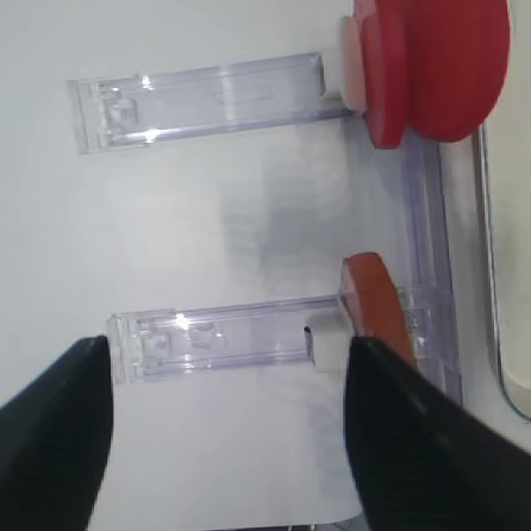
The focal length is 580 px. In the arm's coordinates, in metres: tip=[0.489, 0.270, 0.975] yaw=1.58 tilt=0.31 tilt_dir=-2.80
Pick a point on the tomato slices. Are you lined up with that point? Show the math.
Tomato slices: at (438, 49)
Spot straight below the gripper: (261, 247)
Error right in the picture ≈ 0.071 m
Error up in the picture ≈ 0.087 m
Picture right, in the arm's axes = (cos(yaw), sin(yaw)) = (cos(1.58), sin(1.58)) = (-0.009, 1.000)
Picture up, in the arm's axes = (-sin(yaw), cos(yaw)) = (-1.000, -0.009)
Move = error right × picture right + error up × picture up = 0.071 × (-0.009, 1.000) + 0.087 × (-1.000, -0.009) = (-0.088, 0.070) m
Goal = tip + move = (0.489, 0.270) + (-0.088, 0.070) = (0.401, 0.340) m
Length of the move = √((-0.088)² + 0.070²) = 0.112 m
Lined up (within 0.02 m)? 0.112 ≥ 0.02, so no
